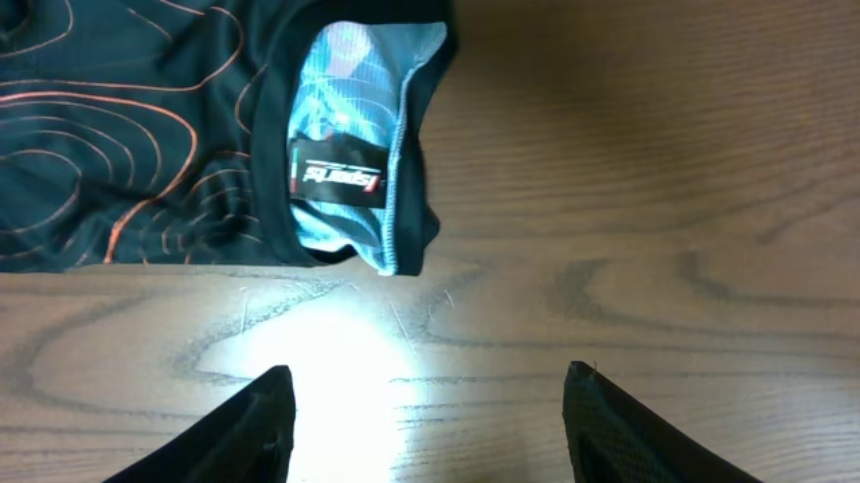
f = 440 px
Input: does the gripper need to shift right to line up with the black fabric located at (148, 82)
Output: no
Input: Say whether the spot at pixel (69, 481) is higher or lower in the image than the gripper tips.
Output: lower
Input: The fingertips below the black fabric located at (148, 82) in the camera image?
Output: yes
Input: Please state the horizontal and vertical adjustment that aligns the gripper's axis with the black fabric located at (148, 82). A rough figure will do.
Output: left: 0.15 m, then up: 0.05 m
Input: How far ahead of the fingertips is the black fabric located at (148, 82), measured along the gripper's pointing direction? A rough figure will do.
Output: approximately 0.17 m
